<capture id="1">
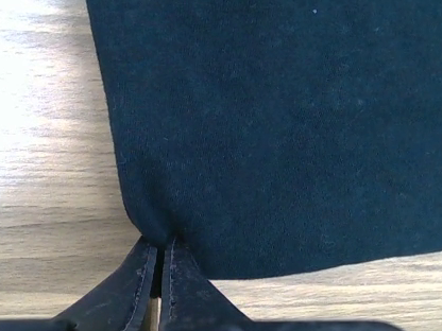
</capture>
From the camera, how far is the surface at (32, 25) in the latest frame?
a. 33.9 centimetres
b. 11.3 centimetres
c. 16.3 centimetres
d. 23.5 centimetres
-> b. 11.3 centimetres
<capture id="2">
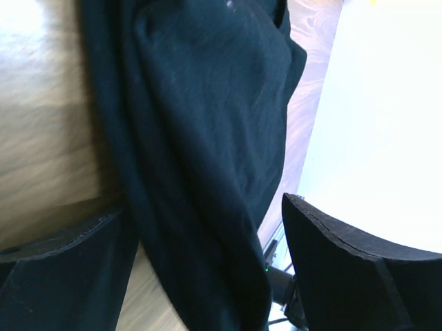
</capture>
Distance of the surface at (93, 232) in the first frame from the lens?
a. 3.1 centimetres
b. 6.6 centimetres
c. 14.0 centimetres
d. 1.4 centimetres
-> c. 14.0 centimetres
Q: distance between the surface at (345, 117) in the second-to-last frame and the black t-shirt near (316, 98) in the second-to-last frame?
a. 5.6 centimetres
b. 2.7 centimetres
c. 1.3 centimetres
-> c. 1.3 centimetres
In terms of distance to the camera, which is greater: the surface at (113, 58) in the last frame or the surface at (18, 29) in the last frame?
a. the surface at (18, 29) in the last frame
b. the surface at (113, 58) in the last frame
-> b. the surface at (113, 58) in the last frame
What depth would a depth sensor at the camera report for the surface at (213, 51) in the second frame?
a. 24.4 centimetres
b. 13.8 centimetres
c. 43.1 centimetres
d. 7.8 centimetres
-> b. 13.8 centimetres
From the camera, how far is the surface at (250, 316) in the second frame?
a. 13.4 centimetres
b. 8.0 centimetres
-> a. 13.4 centimetres
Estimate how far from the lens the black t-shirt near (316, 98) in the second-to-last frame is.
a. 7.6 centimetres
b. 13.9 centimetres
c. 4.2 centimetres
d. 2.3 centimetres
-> b. 13.9 centimetres
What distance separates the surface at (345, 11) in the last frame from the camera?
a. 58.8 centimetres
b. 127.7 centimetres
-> a. 58.8 centimetres
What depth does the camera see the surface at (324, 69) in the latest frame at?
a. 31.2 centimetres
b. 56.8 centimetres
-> b. 56.8 centimetres
